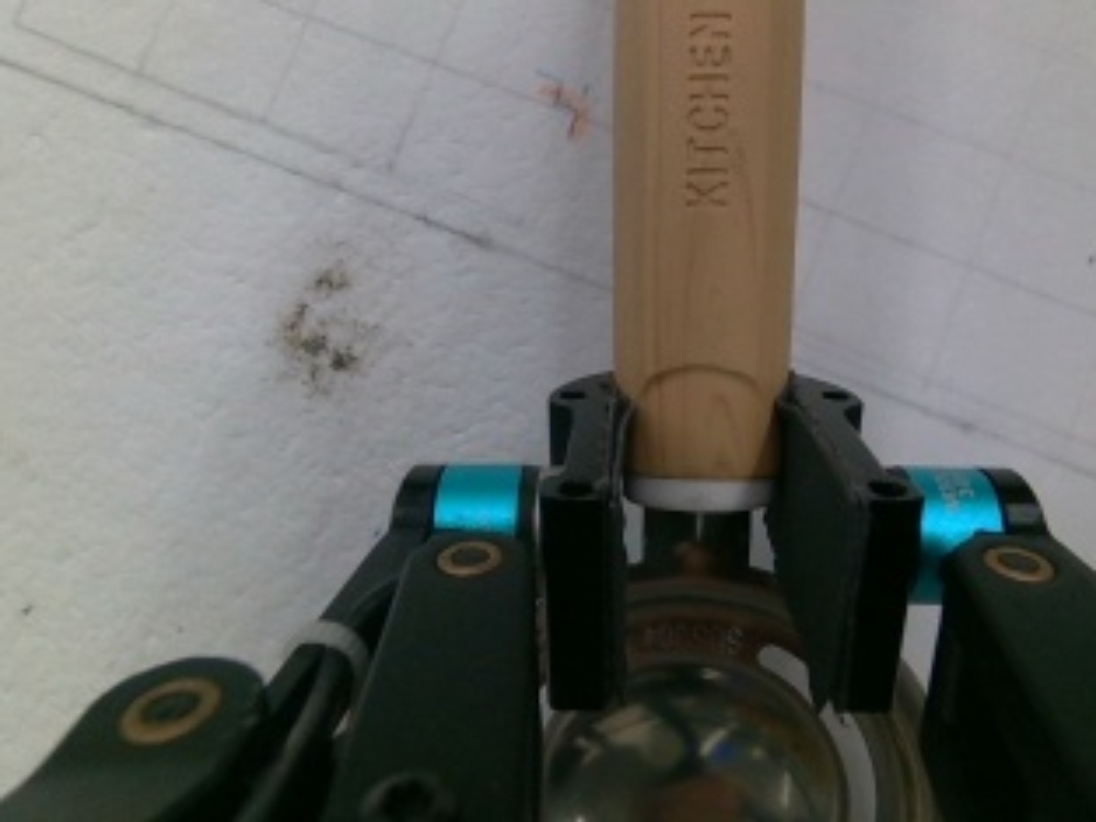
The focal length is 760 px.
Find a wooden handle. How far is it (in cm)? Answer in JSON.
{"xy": [709, 71], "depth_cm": 8.4}
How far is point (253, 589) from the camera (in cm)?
12.4
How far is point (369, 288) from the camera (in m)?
0.126
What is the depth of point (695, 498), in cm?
9.2
